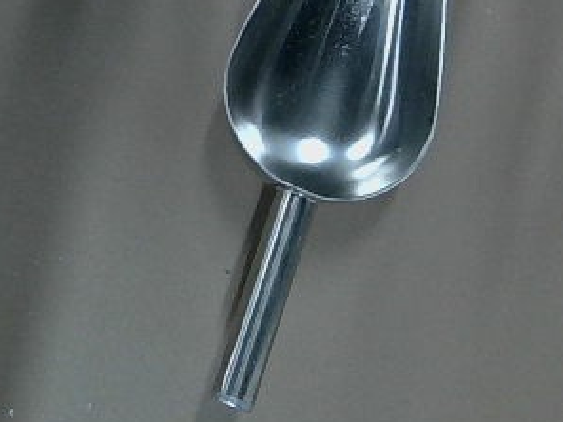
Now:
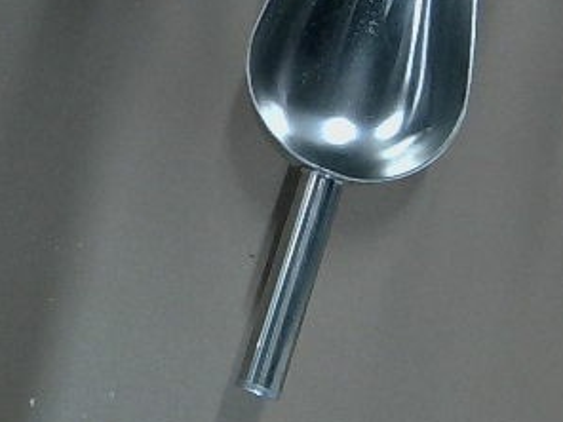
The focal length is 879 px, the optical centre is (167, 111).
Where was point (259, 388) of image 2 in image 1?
[233, 400]
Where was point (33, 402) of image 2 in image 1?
[11, 412]
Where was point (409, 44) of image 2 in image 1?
[381, 68]
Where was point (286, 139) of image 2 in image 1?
[261, 158]
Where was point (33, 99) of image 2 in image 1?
[16, 116]
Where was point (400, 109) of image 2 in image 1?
[371, 130]
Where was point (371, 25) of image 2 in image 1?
[345, 49]
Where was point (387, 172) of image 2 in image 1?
[358, 191]
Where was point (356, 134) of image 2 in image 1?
[329, 153]
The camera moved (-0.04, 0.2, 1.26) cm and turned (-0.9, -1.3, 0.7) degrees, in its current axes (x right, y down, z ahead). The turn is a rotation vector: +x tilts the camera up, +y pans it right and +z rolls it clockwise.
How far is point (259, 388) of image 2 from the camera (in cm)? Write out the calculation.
Same point in image 1: (233, 400)
Lens distortion: small
Corrected for the turn = (233, 400) rotated by (0.9, 1.3, -0.7) degrees = (256, 384)
Shift in y = 384 - 388 = -4 px, too small to triangulate
Depth by eye ≈ 35.0 cm
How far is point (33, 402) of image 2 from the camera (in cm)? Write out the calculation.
Same point in image 1: (11, 412)
Lens distortion: small
Corrected for the turn = (11, 412) rotated by (0.9, 1.3, -0.7) degrees = (36, 397)
Shift in y = 397 - 402 = -5 px, too small to triangulate
Depth by eye ≈ 40.4 cm
